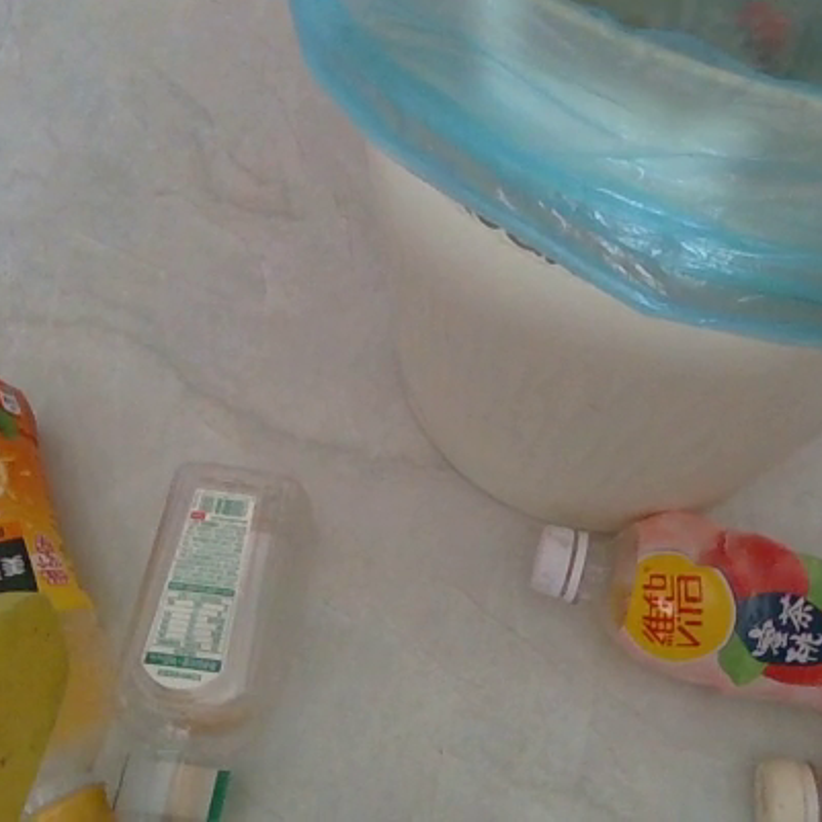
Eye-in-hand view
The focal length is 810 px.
Q: If a bug swapped left and right in a detector, which object would it wrongly call the right one, the white cap @ column 560, row 554 or the pink bottle @ column 720, row 607?
A: the white cap
Q: In the camera image, which one lacks the other on its right side: the white cap @ column 560, row 554 or the pink bottle @ column 720, row 607?
A: the pink bottle
